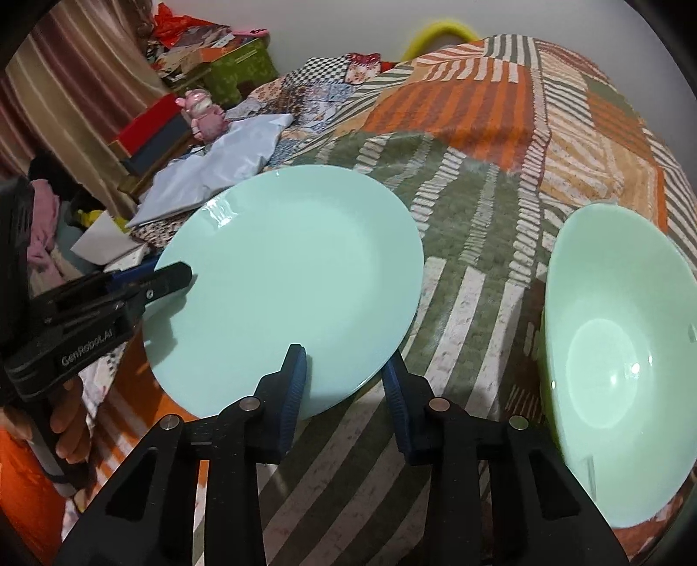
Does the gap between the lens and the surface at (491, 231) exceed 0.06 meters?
Yes.

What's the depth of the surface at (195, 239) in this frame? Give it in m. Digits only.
0.182

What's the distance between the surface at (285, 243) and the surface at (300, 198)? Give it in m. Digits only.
0.035

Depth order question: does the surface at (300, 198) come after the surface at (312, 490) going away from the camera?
Yes.

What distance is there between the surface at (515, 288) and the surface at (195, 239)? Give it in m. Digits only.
0.216

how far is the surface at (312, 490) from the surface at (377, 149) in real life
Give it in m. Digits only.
0.234

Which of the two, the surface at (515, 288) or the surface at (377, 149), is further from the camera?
surface at (377, 149)

